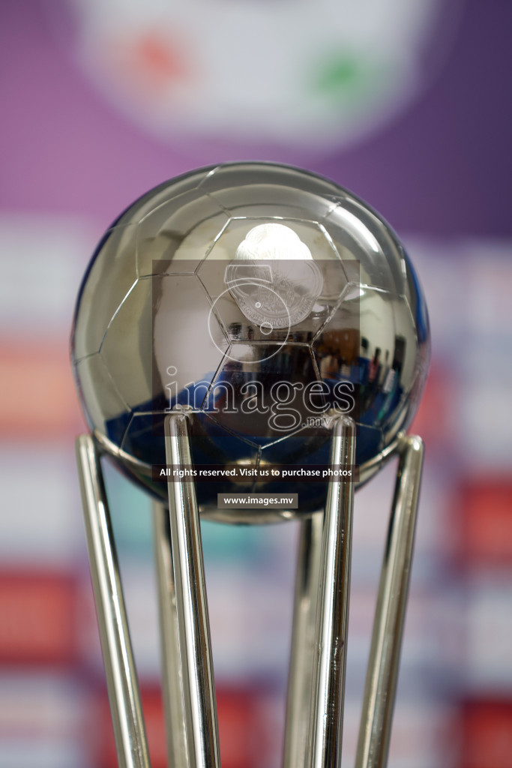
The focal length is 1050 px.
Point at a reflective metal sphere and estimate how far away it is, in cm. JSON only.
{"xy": [250, 328], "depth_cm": 45.9}
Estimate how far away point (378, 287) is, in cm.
48.6
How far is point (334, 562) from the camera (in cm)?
47.8
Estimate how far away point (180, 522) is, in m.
0.475
